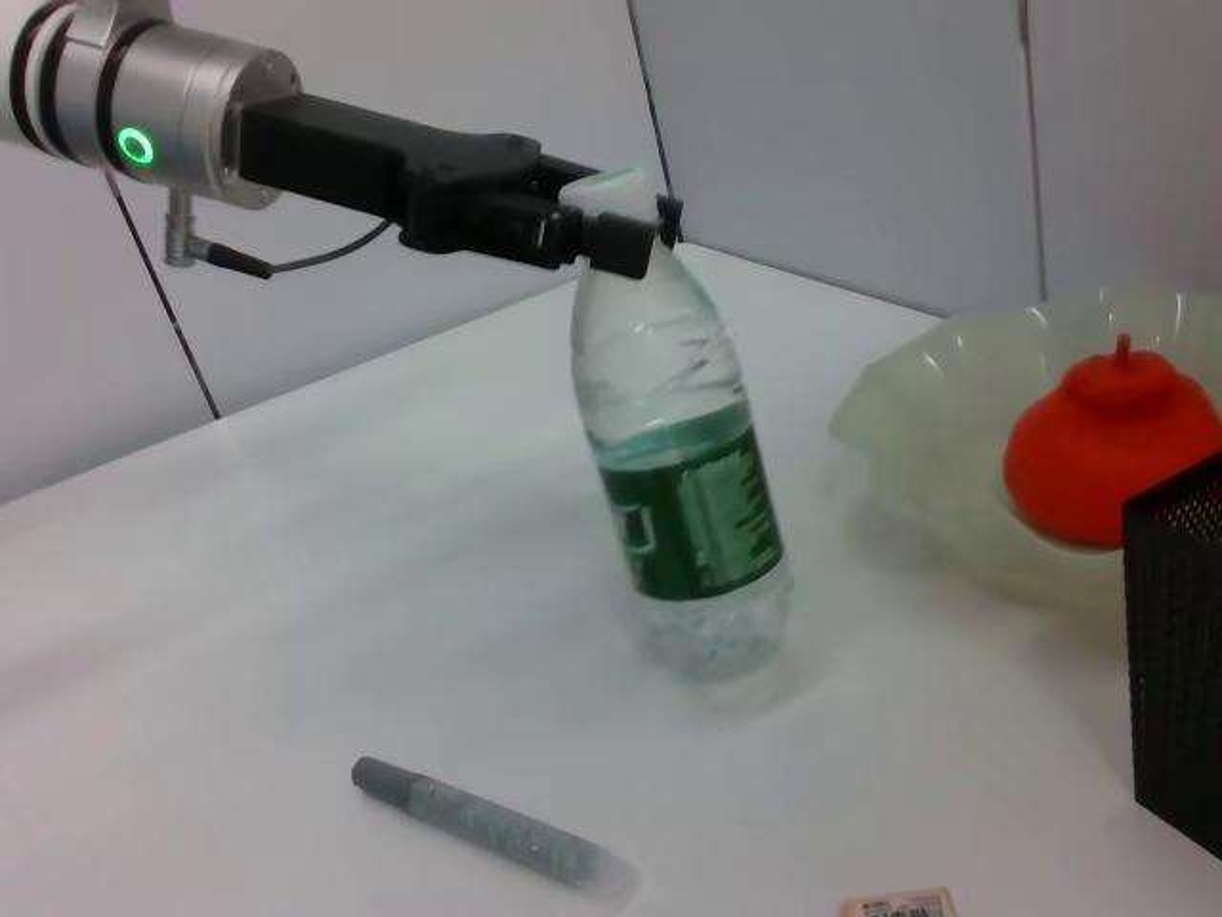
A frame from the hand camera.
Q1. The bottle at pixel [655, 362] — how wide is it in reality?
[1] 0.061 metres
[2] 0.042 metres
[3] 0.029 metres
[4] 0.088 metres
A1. 1

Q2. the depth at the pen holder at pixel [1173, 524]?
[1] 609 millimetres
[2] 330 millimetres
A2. 2

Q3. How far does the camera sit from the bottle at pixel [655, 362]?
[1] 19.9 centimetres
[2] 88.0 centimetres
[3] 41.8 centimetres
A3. 3

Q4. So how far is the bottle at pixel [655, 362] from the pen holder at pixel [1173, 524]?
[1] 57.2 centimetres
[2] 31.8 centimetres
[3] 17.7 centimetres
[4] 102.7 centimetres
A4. 3

